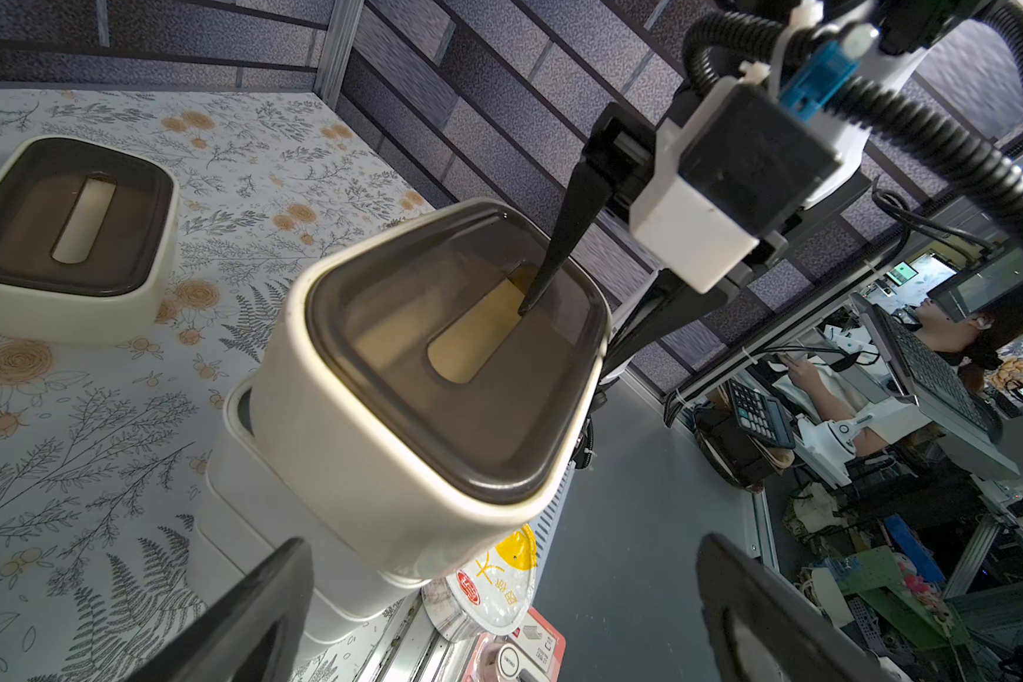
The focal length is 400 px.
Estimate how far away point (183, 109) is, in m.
0.60
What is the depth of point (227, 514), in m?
0.20
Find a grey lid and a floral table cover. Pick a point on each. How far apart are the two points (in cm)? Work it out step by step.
Grey lid: at (484, 427), depth ≈ 14.4 cm
Floral table cover: at (72, 434), depth ≈ 31.9 cm
Offset across the image ≈ 34.2 cm
Depth offset = 31.9 − 14.4 = 17.5 cm
Straight-line distance = √(offset across the image² + depth offset²) = √(34.2² + 17.5²) = 38.4 cm
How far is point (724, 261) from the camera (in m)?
0.11
